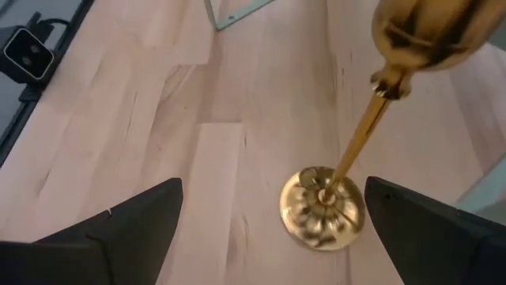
### What is the separation between the fingertips and the candle stick holder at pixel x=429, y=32? Measure in inches. Round it. Tell me briefly.
My estimate: 3 inches.

